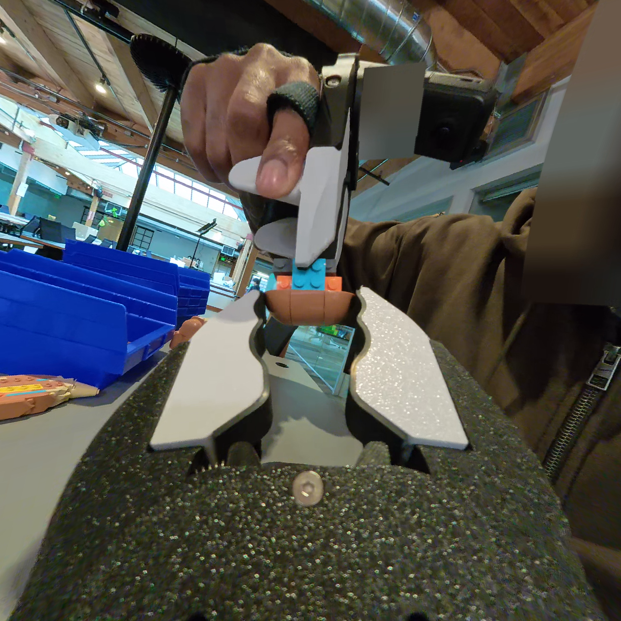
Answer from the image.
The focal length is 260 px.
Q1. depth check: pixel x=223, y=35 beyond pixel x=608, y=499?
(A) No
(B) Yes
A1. (B)

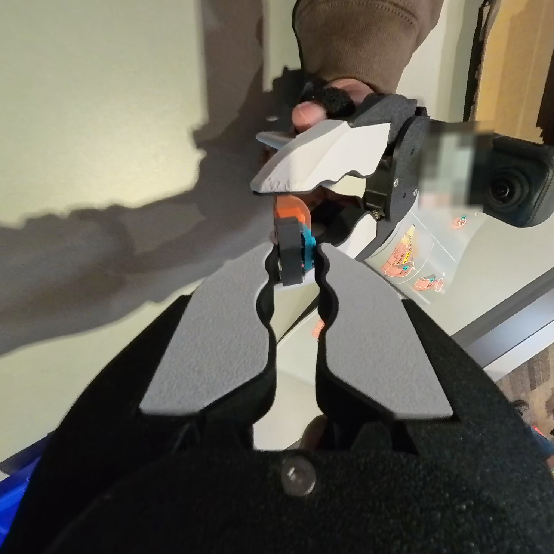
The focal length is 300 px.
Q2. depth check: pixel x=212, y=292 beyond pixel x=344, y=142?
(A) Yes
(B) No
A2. (B)

